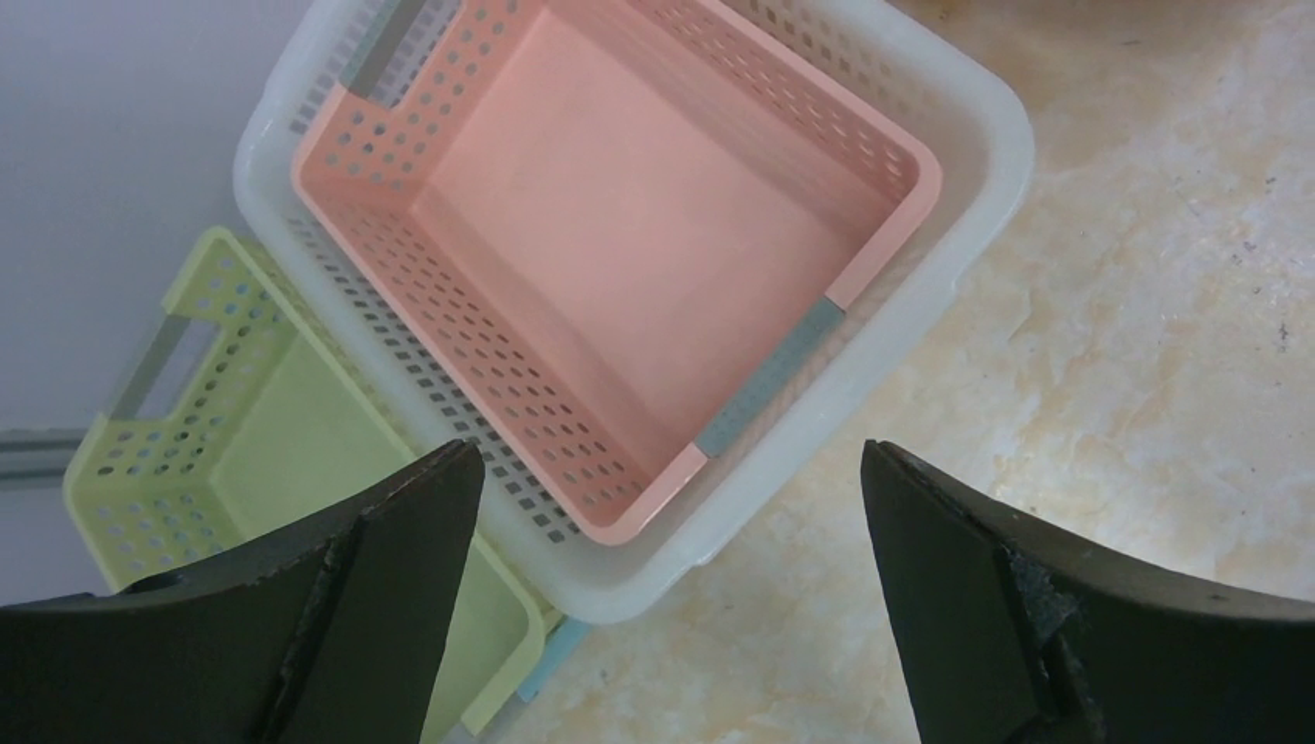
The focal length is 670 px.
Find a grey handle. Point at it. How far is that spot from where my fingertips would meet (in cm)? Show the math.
Where the fingertips would meet: at (668, 459), depth ≈ 14.9 cm
Grey handle: at (176, 349), depth ≈ 39.0 cm
Ahead = object depth - fingertip depth = 39.0 - 14.9 = 24.1 cm
Right of the fingertips ≈ -29.0 cm
Down from the fingertips ≈ -3.3 cm
Total distance = sqrt(ahead^2 + right^2 + down^2) = sqrt(24.1^2 + (-29.0)^2 + (-3.3)^2) = 37.9 cm
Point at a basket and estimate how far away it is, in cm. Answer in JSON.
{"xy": [244, 434], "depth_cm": 45.9}
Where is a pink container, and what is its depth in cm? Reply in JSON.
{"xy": [622, 205], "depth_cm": 38.9}
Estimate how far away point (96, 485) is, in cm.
40.6
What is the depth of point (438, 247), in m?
0.44
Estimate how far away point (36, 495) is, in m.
0.47
